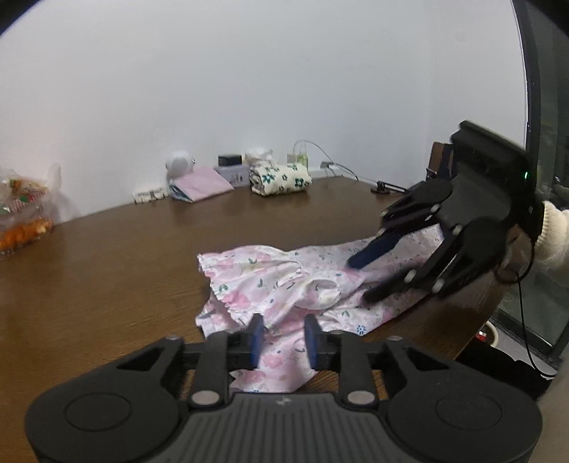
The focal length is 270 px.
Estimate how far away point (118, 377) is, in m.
0.06
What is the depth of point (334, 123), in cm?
92.3
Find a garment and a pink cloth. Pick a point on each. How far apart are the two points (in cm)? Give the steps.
Garment: at (269, 177), depth ≈ 64.5 cm
Pink cloth: at (204, 182), depth ≈ 68.8 cm
Offset across the image ≈ 18.3 cm
Depth offset = 68.8 - 64.5 = 4.3 cm
Distance = sqrt(offset across the image^2 + depth offset^2) = sqrt(18.3^2 + 4.3^2) = 18.8 cm
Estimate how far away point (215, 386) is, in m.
0.07
